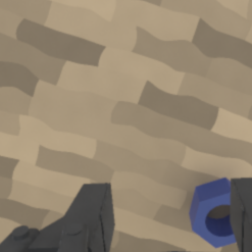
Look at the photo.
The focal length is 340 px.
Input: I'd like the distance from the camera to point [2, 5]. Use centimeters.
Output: I'd say 13.8 cm.
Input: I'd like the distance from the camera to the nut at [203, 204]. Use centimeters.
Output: I'd say 14.8 cm.
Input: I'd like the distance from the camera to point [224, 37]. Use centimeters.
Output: I'd say 13.6 cm.
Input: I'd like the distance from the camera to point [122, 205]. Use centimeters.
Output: I'd say 16.7 cm.
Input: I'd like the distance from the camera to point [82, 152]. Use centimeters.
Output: I'd say 15.8 cm.
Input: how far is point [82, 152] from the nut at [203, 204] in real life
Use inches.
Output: Estimated: 2.3 in.
